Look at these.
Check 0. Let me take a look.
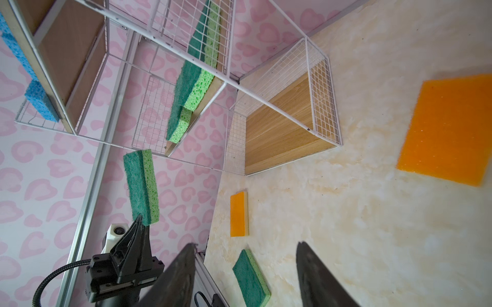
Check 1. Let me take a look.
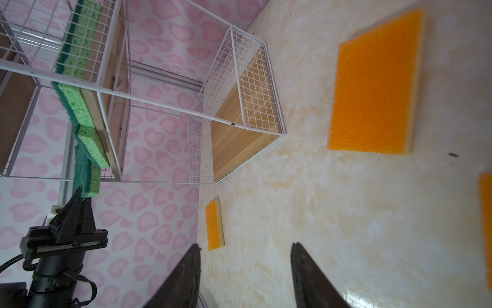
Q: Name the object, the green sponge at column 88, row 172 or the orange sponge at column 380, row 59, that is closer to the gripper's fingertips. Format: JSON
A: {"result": "orange sponge"}
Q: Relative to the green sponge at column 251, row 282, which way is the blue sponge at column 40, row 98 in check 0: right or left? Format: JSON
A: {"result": "left"}
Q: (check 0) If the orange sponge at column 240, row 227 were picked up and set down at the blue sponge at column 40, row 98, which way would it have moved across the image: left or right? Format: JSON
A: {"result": "left"}
